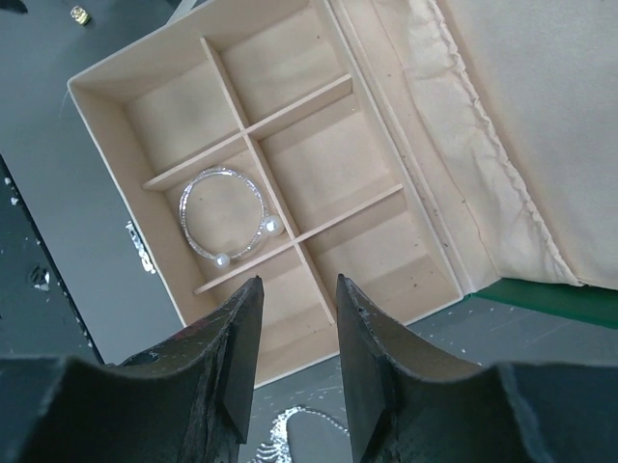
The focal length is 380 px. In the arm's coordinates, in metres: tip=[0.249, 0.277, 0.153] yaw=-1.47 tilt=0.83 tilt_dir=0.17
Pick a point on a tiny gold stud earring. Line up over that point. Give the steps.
Tiny gold stud earring: pixel (80, 14)
Spot straight below the gripper: (313, 254)
Offset right in the image: about -0.181 m
Offset up in the image: about 0.180 m
Image right, in the arm's axes = (cos(yaw), sin(yaw)) = (cos(-1.47), sin(-1.47)) = (0.101, -0.995)
Image up, in the arm's axes = (-sin(yaw), cos(yaw)) = (0.995, 0.101)
Move = offset right * image right + offset up * image up = -0.181 * (0.101, -0.995) + 0.180 * (0.995, 0.101) = (0.161, 0.198) m
Target = tip + move = (0.249, 0.277) + (0.161, 0.198) = (0.410, 0.475) m
Distance to move = sqrt(0.161^2 + 0.198^2) = 0.255 m
Lined up already (within 0.02 m)? 0.255 >= 0.02, so no
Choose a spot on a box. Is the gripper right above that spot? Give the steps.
Box: pixel (249, 87)
Spot straight below the gripper: (313, 254)
Offset right in the image: about -0.048 m
Offset up in the image: about 0.122 m
Image right, in the arm's axes = (cos(yaw), sin(yaw)) = (cos(-1.47), sin(-1.47)) = (0.101, -0.995)
Image up, in the arm's axes = (-sin(yaw), cos(yaw)) = (0.995, 0.101)
Move = offset right * image right + offset up * image up = -0.048 * (0.101, -0.995) + 0.122 * (0.995, 0.101) = (0.117, 0.060) m
Target = tip + move = (0.249, 0.277) + (0.117, 0.060) = (0.366, 0.337) m
Distance to move = sqrt(0.117^2 + 0.060^2) = 0.131 m
Lined up (within 0.02 m)? 0.131 >= 0.02, so no
